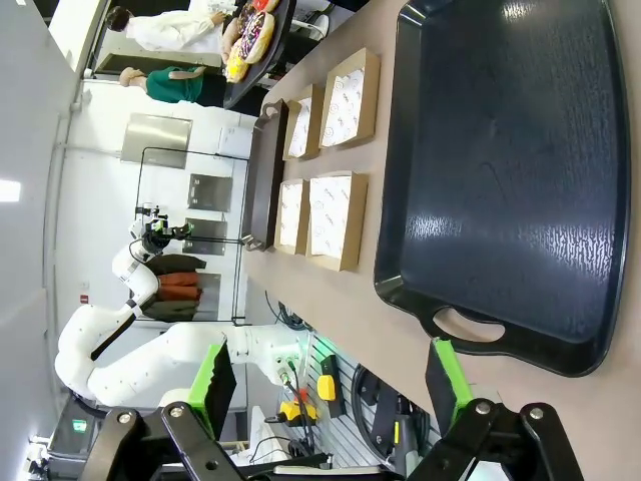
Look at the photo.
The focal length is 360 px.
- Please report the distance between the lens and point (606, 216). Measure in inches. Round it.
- The depth is 8in.
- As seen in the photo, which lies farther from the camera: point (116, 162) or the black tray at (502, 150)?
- I'd go with point (116, 162).
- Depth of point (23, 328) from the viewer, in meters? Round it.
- Approximately 2.56m.
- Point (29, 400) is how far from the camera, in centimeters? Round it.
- Point (29, 400) sits about 255cm away.
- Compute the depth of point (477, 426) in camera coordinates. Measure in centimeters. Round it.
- Point (477, 426) sits about 8cm away.
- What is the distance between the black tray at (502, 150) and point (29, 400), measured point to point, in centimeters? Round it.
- My estimate is 416cm.
